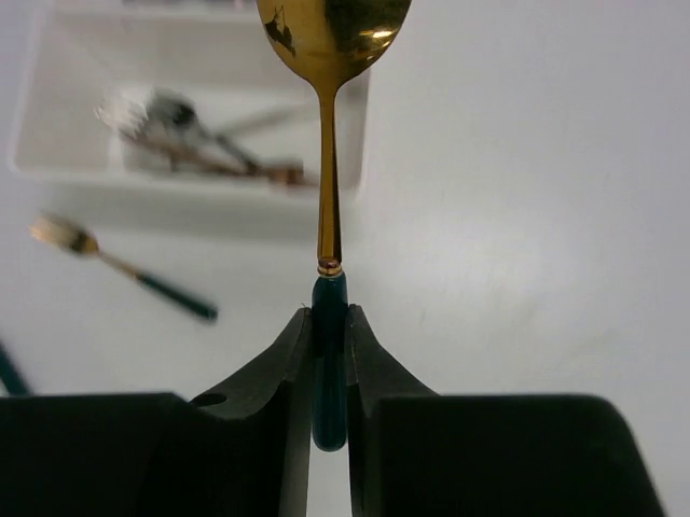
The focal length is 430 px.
From where this photo was taken, how far away is the spot at pixel <605, 31>?
A) 42.9 centimetres B) 89.8 centimetres
Answer: A
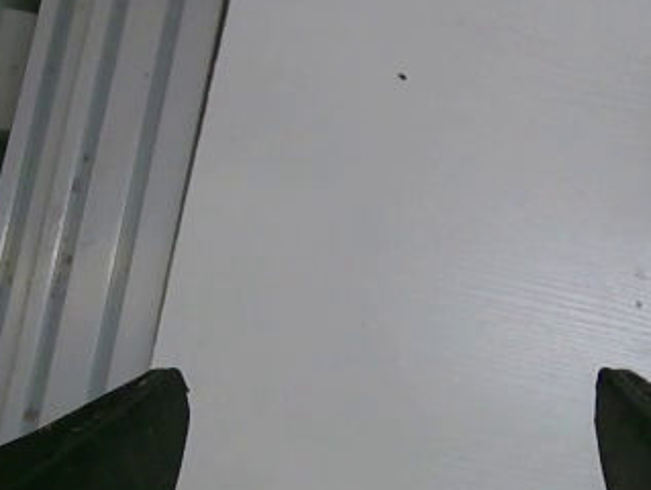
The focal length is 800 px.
From where this photo was taken, how far away is the spot at pixel <623, 164>?
A) 43.4 centimetres B) 23.8 centimetres C) 79.2 centimetres D) 144.5 centimetres
Answer: A
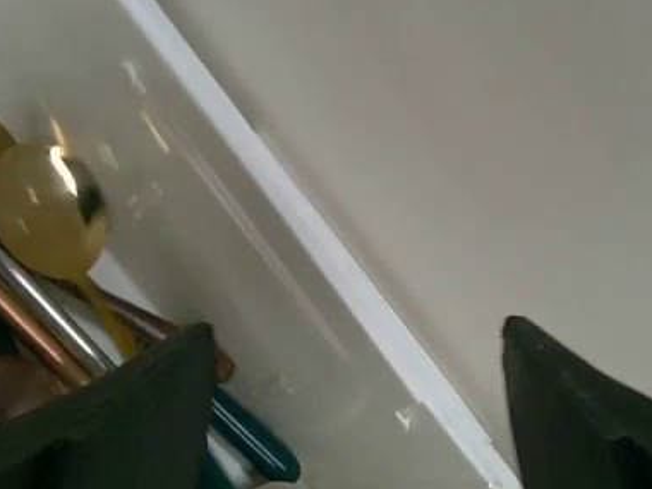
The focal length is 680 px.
From where this photo was taken, how far away is the spot at pixel <59, 344>?
A) 23.2 centimetres B) 46.2 centimetres C) 11.7 centimetres
Answer: A
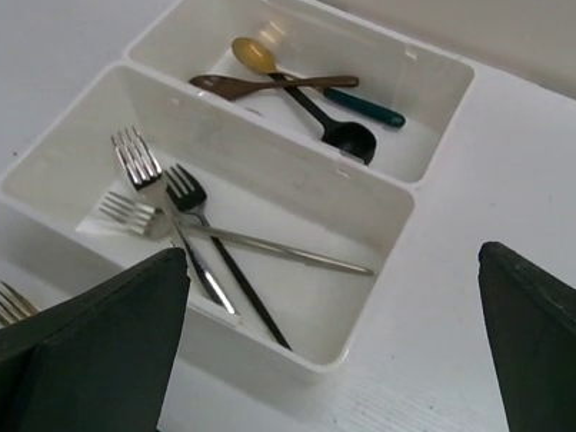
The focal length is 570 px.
From where this photo was taken, how far away is the spot at pixel <378, 22>?
A) 40.8 centimetres B) 27.3 centimetres C) 61.0 centimetres
Answer: C
